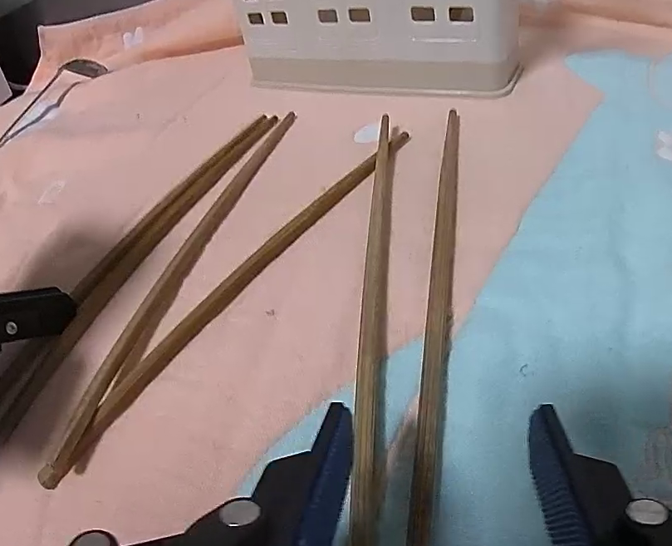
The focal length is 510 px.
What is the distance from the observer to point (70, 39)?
0.509m

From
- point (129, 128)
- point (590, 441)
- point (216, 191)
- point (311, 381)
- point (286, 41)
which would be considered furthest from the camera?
point (129, 128)

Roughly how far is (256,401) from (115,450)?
0.195 ft

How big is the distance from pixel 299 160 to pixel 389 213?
0.239ft

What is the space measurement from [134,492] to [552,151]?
0.788ft

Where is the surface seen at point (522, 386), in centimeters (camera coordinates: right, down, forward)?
(5.9, 3.7, 15.3)

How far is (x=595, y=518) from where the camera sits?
69 millimetres

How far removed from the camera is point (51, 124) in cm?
41.6

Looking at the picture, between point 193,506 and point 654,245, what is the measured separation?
19.9cm

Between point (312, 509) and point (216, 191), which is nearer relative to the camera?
point (312, 509)

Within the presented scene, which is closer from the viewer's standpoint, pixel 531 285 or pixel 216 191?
pixel 531 285

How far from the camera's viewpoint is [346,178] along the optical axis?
24.4 cm

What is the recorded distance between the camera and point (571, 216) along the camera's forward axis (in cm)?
20.1

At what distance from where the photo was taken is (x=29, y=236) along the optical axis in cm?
29.5

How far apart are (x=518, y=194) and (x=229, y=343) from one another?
0.140m

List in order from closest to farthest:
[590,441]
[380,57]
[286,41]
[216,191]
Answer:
1. [590,441]
2. [216,191]
3. [380,57]
4. [286,41]

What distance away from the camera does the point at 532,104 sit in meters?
0.273

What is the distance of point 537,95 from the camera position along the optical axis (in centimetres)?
27.9

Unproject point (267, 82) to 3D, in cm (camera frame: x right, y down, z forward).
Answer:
(-5.4, -13.7, 35.4)

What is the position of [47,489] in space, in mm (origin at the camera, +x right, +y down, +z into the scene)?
(-117, 80, 164)

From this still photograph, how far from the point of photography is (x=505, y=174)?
23.0cm

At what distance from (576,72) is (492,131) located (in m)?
0.100
